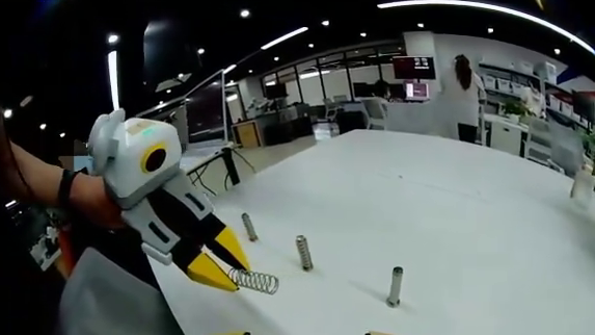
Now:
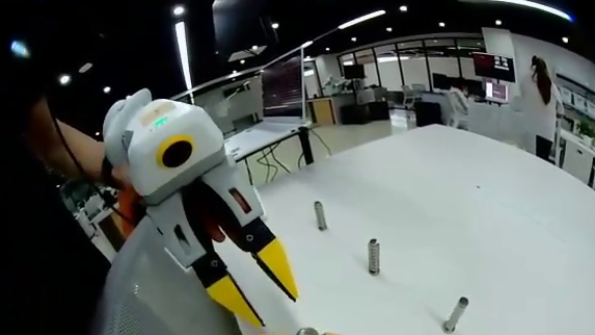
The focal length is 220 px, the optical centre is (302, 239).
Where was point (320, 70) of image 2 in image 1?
[243, 93]
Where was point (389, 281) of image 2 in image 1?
[323, 272]
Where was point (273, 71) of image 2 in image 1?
[197, 98]
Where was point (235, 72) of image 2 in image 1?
[161, 103]
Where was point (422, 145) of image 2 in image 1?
[343, 149]
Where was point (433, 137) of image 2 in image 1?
[354, 141]
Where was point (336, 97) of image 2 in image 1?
[260, 118]
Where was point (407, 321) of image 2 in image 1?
[349, 305]
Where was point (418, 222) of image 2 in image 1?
[344, 216]
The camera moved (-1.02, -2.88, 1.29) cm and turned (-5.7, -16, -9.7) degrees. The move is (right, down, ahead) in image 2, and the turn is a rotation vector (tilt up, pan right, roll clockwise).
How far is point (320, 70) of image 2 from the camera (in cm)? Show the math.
Match in image 1: (243, 93)
Lens distortion: too large to triangulate
Estimated depth ~ 484.6 cm
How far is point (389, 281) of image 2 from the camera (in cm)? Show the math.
Match in image 1: (323, 272)
Lens distortion: too large to triangulate
Estimated depth ~ 28.7 cm
